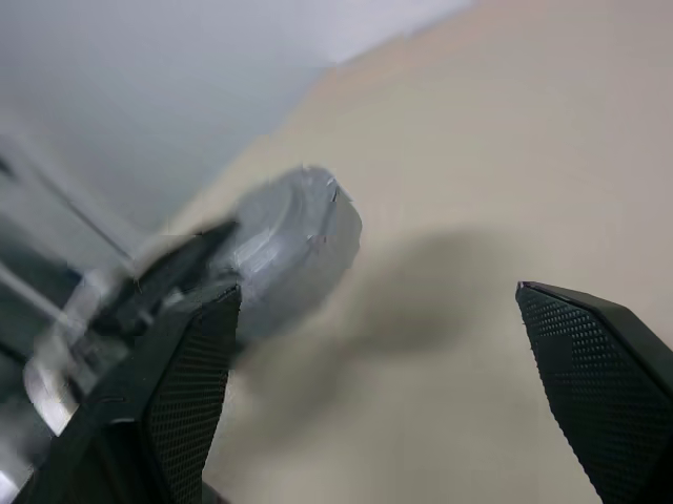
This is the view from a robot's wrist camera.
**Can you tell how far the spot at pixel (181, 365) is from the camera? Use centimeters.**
6.8 centimeters.

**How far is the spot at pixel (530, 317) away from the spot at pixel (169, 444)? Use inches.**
3.1 inches.

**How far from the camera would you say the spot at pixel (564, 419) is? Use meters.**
0.082 meters.

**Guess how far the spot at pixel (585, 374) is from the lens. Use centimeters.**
7.5 centimeters.

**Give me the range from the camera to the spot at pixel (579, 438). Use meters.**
0.077 meters.

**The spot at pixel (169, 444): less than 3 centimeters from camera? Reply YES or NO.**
NO.

